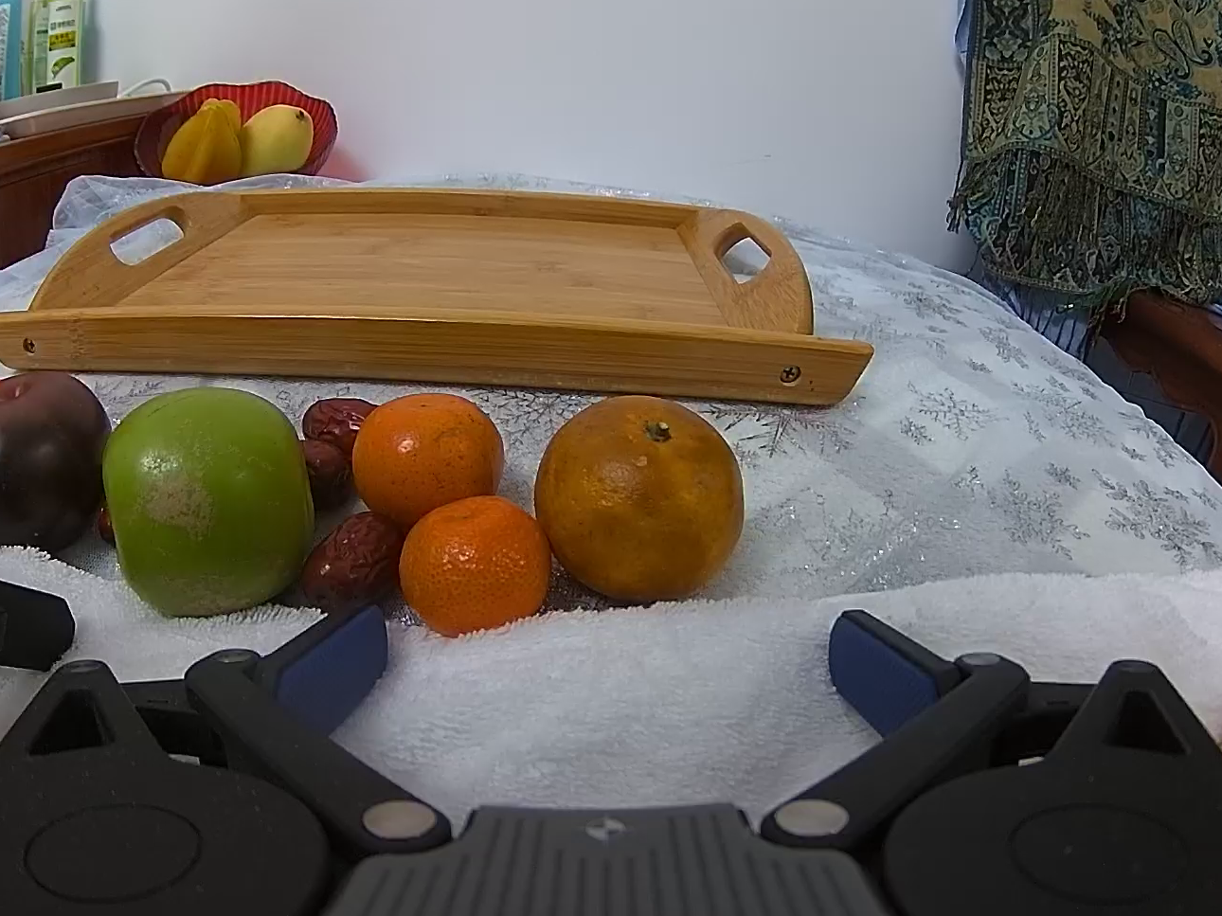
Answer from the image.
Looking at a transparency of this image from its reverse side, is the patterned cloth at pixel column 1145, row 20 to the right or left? left
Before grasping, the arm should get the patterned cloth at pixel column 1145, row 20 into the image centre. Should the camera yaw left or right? right
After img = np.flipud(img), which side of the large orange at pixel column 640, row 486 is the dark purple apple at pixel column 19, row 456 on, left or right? left
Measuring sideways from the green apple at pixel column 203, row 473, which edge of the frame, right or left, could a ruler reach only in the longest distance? right
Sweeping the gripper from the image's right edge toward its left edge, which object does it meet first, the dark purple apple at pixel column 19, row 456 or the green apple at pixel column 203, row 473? the green apple
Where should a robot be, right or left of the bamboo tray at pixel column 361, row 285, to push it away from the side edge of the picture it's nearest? left
